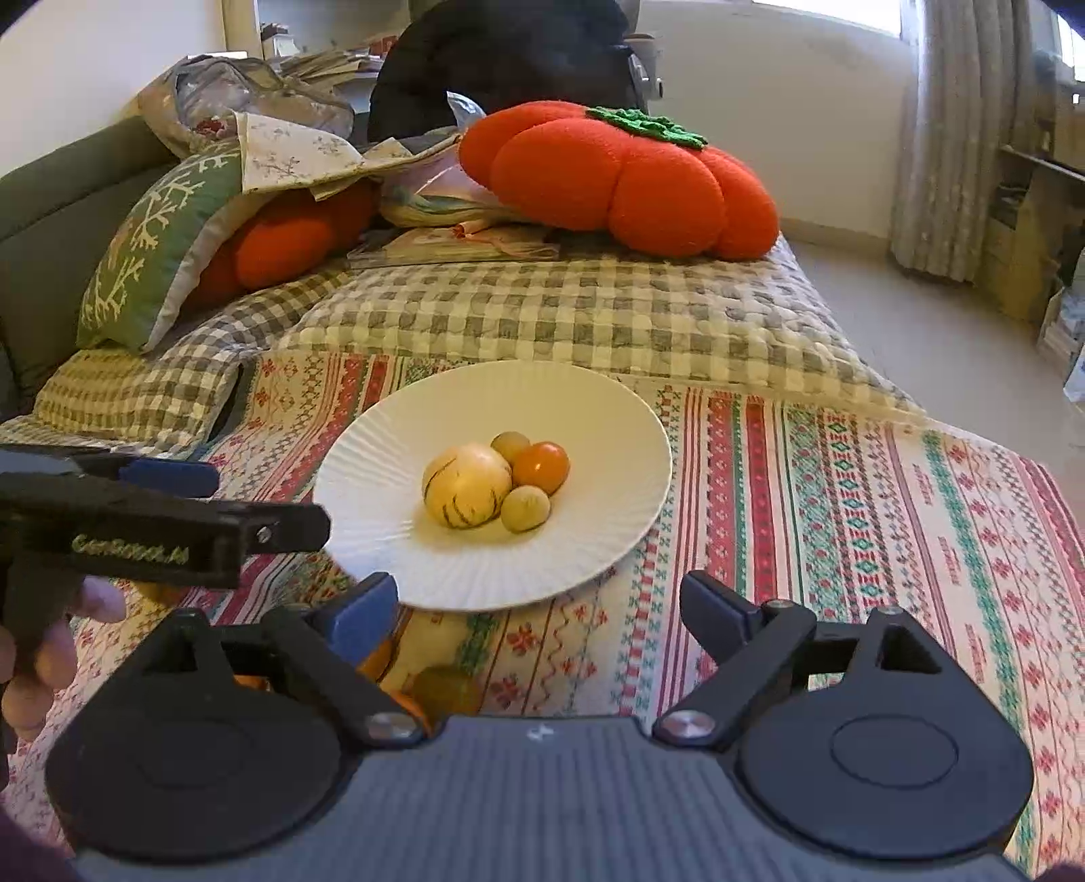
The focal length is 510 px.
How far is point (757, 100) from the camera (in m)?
1.523
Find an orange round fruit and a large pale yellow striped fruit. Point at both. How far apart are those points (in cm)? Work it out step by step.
Orange round fruit: pixel (540, 467), depth ≈ 30.1 cm
Large pale yellow striped fruit: pixel (468, 482), depth ≈ 28.4 cm
Gap in the image plane ≈ 4.2 cm
Depth gap = 30.1 − 28.4 = 1.7 cm
Straight-line distance = √(gap in the image plane² + depth gap²) = √(4.2² + 1.7²) = 4.5 cm
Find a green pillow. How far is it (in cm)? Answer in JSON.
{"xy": [171, 234], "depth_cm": 40.7}
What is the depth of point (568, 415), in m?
0.341
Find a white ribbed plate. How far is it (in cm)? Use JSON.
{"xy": [612, 436], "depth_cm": 31.5}
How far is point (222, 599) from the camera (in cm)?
27.8
